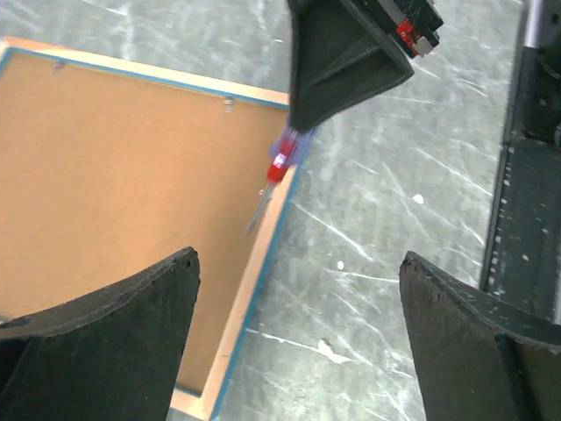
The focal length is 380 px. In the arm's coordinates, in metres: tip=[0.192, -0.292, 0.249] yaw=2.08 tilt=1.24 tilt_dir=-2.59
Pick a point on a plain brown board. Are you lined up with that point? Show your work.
Plain brown board: pixel (106, 166)
Going straight down, the gripper lands at: (335, 314)
Gap right in the image ≈ -0.260 m
Gap up in the image ≈ 0.162 m
Image right, in the arm's axes = (cos(yaw), sin(yaw)) = (cos(2.08), sin(2.08)) = (-0.487, 0.873)
Image up, in the arm's axes = (-sin(yaw), cos(yaw)) = (-0.873, -0.487)
Move = gap right · image right + gap up · image up = -0.260 · (-0.487, 0.873) + 0.162 · (-0.873, -0.487) = (-0.015, -0.306) m
New position = tip + move = (0.192, -0.292) + (-0.015, -0.306) = (0.177, -0.598) m
Distance to move = √((-0.015)² + (-0.306)²) = 0.306 m
Lined up (within 0.02 m)? 0.306 ≥ 0.02, so no
